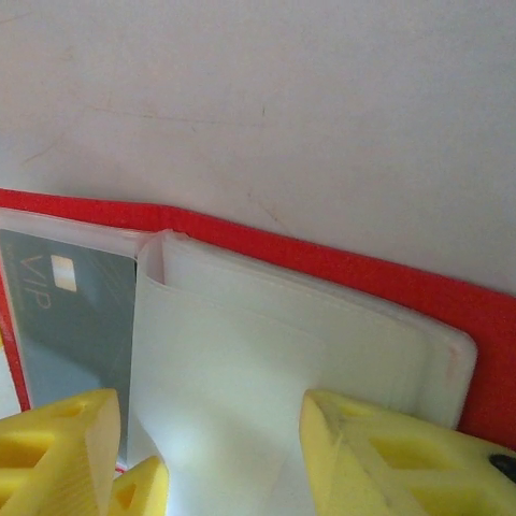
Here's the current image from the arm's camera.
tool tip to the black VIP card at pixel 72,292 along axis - 4.1 cm
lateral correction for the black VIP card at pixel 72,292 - 4.3 cm left
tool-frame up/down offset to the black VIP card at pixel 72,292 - 0.5 cm up
